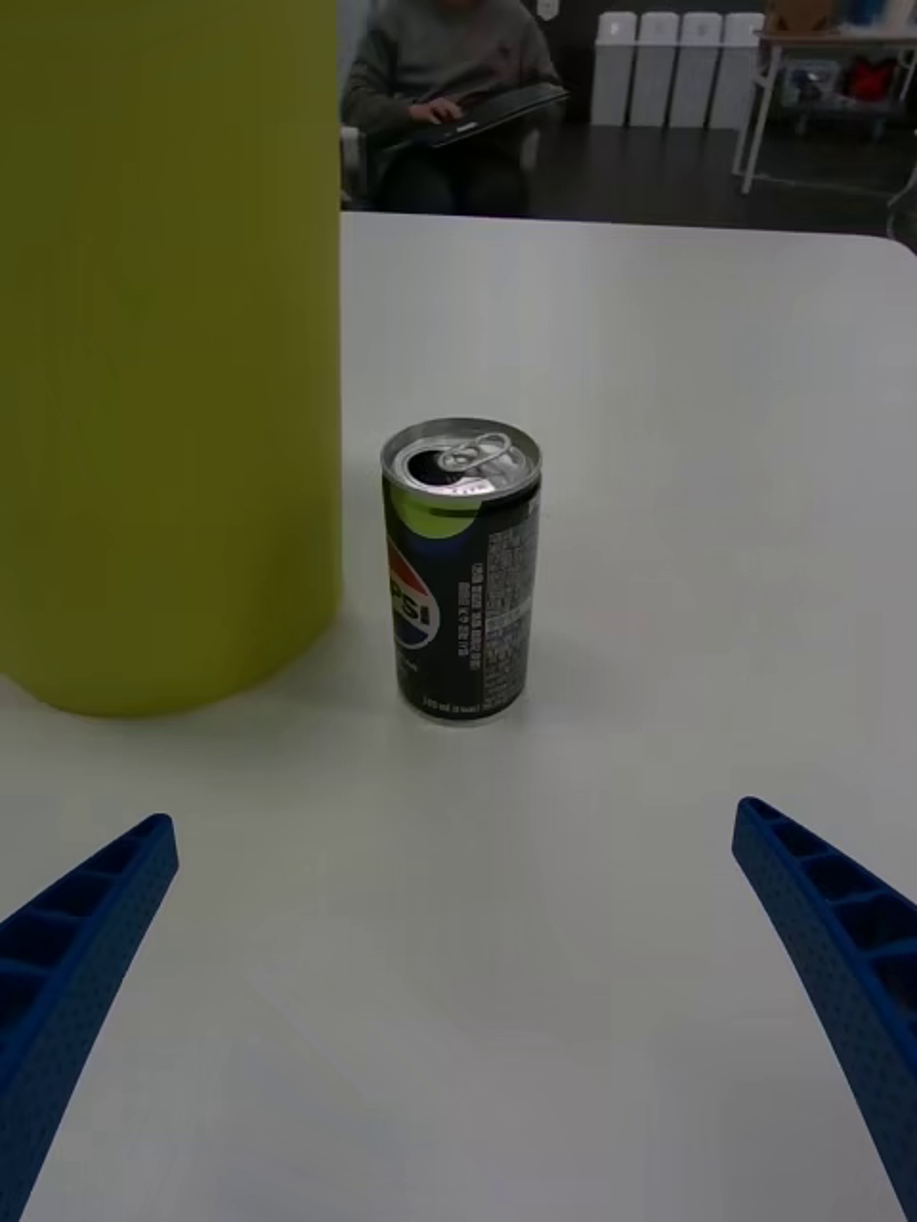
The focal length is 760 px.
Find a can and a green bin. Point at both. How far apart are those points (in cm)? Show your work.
Can: at (461, 568), depth ≈ 23.9 cm
Green bin: at (170, 344), depth ≈ 20.6 cm
Difference across the image ≈ 10.0 cm
Depth difference = 23.9 - 20.6 = 3.3 cm
Distance = √(difference across the image² + depth difference²) = √(10.0² + 3.3²) = 10.5 cm
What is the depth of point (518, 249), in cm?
74.5
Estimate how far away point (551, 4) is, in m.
4.538
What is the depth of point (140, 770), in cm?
27.4
